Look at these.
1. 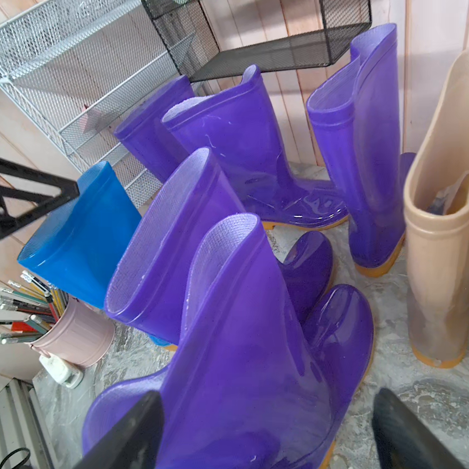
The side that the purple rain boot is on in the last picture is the right.
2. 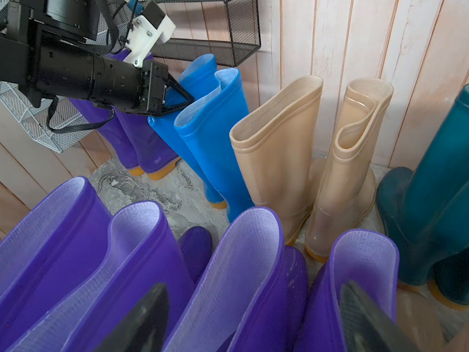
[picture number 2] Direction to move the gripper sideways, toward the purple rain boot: right.
